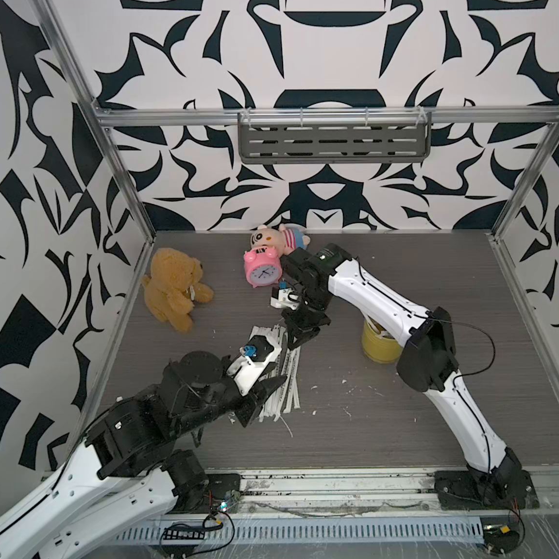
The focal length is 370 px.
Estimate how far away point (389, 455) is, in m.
0.809
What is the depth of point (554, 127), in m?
0.959
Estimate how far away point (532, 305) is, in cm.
111.3
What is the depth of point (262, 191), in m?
1.143
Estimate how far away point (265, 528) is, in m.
0.723
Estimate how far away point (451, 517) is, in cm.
73.1
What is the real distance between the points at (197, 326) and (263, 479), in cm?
42.1
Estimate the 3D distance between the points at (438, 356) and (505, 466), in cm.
25.1
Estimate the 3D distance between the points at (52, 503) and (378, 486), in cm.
58.6
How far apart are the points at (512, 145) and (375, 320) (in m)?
0.745
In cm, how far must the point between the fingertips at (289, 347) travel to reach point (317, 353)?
13.6
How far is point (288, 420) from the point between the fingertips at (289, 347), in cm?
16.9
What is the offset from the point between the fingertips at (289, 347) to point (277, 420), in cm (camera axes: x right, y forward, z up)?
-2.9, 0.3, -16.8
